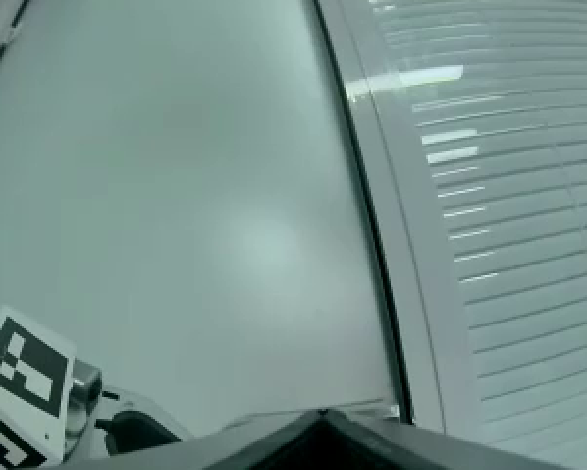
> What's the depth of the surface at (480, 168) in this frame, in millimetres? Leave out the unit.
244
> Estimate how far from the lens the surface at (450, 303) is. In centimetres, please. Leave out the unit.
21.8
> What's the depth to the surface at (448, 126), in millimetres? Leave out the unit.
259
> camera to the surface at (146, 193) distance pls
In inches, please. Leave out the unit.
13.6
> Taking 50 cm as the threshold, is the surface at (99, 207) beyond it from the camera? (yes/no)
no
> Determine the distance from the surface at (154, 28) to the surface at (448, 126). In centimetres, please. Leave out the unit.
46.6
